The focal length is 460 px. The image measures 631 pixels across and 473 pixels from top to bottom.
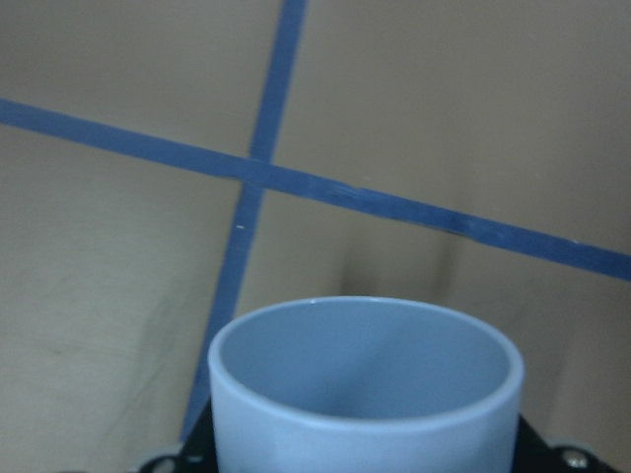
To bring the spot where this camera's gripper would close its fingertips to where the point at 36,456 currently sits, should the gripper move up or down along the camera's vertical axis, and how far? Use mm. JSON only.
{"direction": "down", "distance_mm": 34}

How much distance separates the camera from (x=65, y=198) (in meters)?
0.189

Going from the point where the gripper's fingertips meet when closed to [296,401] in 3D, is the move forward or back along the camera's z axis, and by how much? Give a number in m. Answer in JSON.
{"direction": "back", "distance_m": 0.020}

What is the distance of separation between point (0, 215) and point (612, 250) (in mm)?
251

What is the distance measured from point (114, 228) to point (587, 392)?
204 millimetres

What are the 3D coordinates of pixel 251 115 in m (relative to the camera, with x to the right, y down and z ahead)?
(-0.026, -0.050, 0.186)

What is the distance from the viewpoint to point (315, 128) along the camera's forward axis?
18.6 centimetres

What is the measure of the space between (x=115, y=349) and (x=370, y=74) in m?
0.154

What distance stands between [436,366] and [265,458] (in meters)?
0.064

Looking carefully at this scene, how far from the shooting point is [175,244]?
18.8 centimetres

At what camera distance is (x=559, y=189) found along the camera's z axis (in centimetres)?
18.4

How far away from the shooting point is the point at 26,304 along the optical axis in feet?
0.623

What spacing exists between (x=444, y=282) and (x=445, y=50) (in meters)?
0.093

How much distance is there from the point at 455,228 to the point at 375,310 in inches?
2.32

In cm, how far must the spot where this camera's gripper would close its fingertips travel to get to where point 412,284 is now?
5.4

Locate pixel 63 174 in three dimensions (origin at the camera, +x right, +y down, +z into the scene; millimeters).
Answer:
(-105, -26, 189)

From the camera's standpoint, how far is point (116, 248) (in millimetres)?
189

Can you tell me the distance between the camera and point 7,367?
19.0 cm

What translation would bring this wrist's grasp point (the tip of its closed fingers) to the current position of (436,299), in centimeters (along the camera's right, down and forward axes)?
(3.6, -3.3, 2.5)

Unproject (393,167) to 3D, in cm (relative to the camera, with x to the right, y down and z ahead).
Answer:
(3.1, -2.9, 18.5)

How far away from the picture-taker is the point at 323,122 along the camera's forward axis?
0.186m

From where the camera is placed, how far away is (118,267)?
0.619ft
